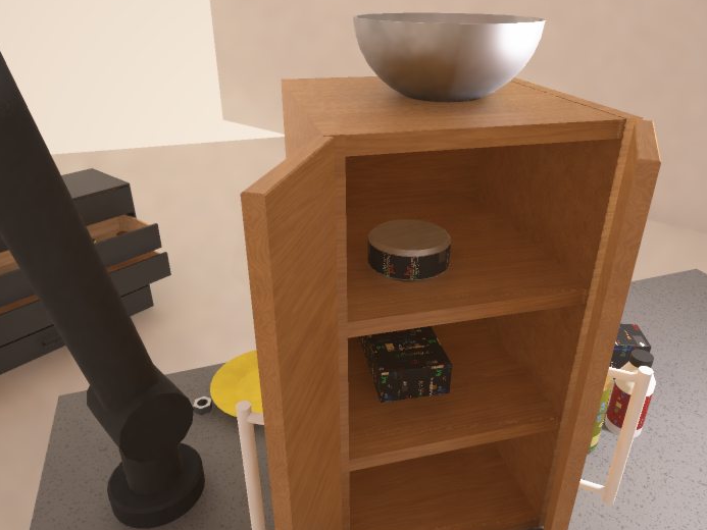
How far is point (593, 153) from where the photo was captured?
49.7 centimetres

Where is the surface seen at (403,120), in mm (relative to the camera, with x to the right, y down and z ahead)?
(41, -117, 443)

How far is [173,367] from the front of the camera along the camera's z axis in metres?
2.111

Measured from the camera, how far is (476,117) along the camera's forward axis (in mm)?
454

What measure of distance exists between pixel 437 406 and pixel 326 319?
0.246 metres

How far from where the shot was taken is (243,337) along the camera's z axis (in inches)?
89.74

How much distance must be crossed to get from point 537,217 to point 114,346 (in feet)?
1.565

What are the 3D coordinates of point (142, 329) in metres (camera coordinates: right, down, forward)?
(-0.888, 0.272, 2.339)

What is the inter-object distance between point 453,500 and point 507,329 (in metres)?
0.230

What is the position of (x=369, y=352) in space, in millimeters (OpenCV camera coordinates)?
(20, 106, 664)

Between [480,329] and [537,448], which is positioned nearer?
[537,448]

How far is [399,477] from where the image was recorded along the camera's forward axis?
0.736 m

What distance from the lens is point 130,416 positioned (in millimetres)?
613

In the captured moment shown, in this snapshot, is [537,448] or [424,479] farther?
[424,479]

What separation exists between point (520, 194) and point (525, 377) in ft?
0.731

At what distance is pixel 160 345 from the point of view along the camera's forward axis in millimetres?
2241

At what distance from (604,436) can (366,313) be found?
1.768 ft

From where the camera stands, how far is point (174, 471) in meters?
0.709

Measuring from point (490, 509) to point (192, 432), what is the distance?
44.5 centimetres

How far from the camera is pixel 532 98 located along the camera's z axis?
20.92 inches

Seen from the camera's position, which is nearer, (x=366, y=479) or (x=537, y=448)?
(x=537, y=448)
